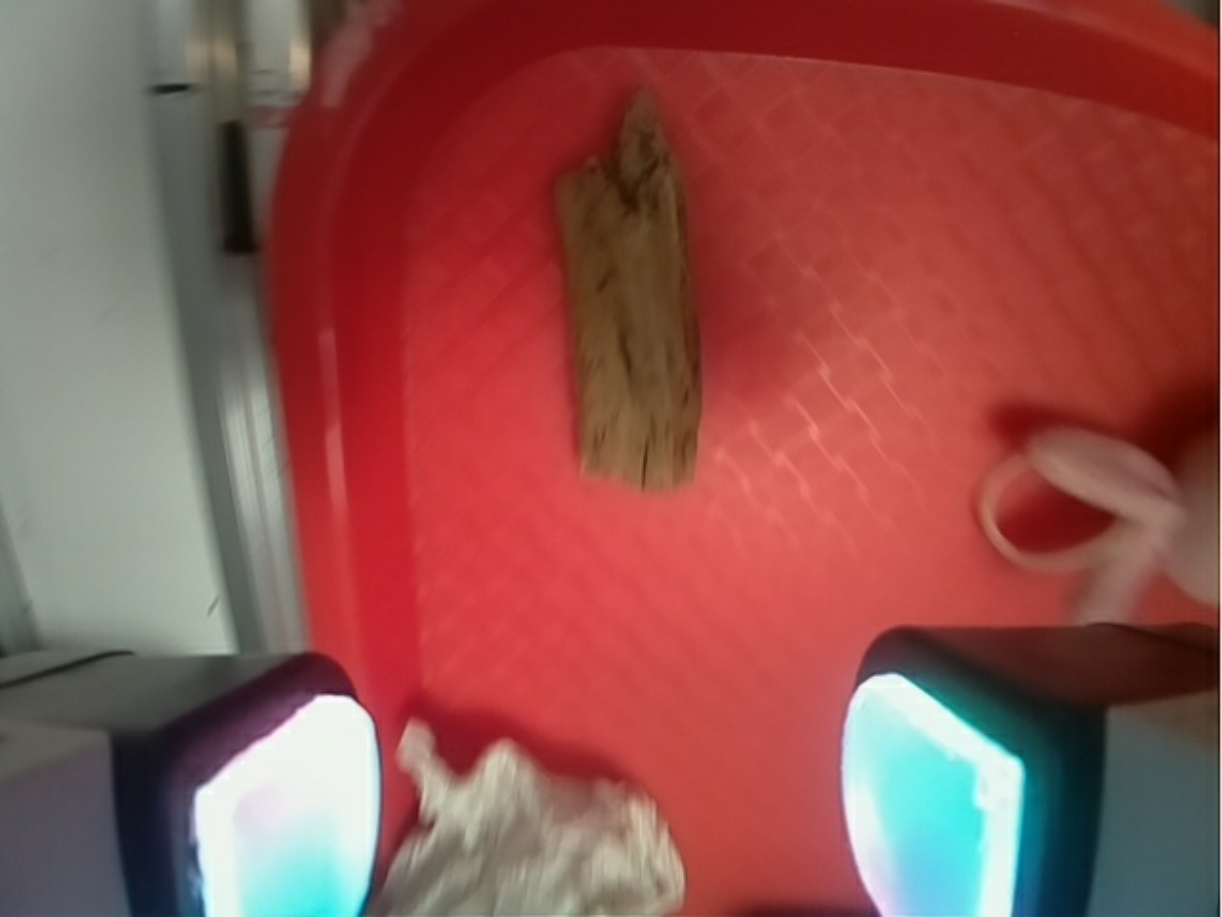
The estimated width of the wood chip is 0.9 inches.
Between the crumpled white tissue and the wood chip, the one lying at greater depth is the crumpled white tissue.
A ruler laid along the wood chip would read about 2.6 inches.
